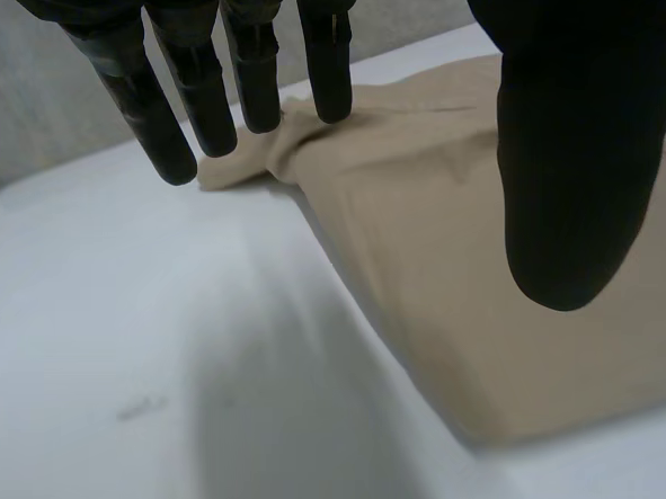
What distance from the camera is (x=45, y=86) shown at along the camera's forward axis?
0.628m

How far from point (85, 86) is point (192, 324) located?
1.775 ft

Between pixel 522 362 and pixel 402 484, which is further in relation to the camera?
pixel 522 362

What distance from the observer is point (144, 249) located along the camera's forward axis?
0.374 metres

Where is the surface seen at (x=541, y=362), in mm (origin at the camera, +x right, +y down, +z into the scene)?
(94, 51, 198)

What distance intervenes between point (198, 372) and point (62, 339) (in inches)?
4.82

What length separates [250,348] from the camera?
0.245 meters

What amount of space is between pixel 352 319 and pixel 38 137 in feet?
2.113

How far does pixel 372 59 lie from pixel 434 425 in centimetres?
67.1

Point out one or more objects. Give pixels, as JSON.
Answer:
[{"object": "shorts", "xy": [445, 234]}]

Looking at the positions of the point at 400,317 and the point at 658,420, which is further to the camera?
the point at 400,317

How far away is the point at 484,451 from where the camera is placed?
6.72 inches

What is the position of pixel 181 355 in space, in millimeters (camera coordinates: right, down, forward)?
(-87, 61, 255)

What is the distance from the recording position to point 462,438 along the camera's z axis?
0.579 feet

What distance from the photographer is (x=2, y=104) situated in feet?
2.045

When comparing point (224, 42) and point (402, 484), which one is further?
point (224, 42)

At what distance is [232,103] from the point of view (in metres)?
0.712

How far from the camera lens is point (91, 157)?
67.2cm
